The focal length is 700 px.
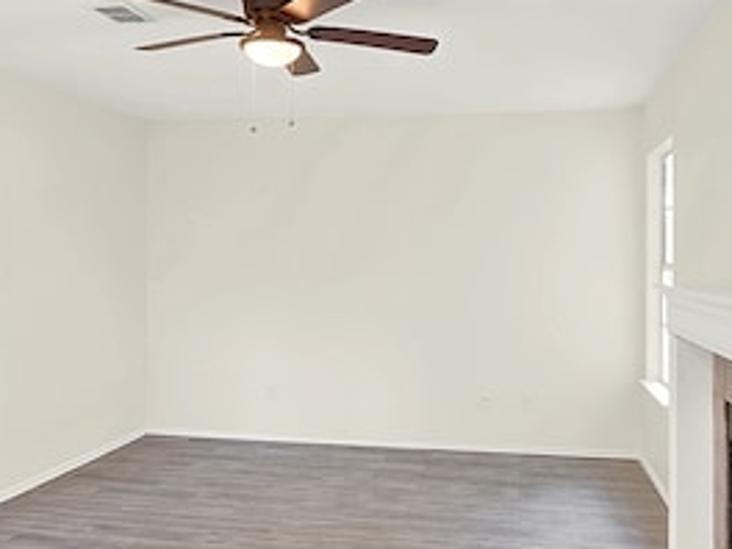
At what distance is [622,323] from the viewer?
524 cm

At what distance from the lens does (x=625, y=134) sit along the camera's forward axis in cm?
523

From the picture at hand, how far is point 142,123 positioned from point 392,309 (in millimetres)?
2615

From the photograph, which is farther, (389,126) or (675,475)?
(389,126)

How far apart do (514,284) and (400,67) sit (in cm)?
205

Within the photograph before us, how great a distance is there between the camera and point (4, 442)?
4.43 meters

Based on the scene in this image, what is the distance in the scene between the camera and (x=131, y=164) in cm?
578

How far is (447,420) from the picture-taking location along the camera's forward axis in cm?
553

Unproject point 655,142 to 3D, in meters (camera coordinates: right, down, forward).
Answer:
(1.96, -0.88, 4.63)

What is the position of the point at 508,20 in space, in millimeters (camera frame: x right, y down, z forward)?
(690, -1206, 3320)

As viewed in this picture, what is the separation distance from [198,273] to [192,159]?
0.96 meters

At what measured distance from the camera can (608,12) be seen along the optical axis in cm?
318

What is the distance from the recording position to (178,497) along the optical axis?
4435 mm

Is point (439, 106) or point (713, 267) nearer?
point (713, 267)

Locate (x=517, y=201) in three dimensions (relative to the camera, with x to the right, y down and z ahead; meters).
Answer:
(1.19, -0.57, 5.40)

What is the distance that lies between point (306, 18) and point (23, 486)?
363 centimetres

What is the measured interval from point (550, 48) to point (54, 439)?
162 inches

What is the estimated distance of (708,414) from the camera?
10.7 feet

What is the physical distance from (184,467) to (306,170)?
8.18 feet

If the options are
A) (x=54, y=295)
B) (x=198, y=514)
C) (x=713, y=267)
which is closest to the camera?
(x=713, y=267)

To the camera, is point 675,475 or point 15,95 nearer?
point 675,475

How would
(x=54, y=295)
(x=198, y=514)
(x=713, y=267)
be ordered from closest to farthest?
1. (x=713, y=267)
2. (x=198, y=514)
3. (x=54, y=295)

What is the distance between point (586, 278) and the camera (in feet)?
17.4
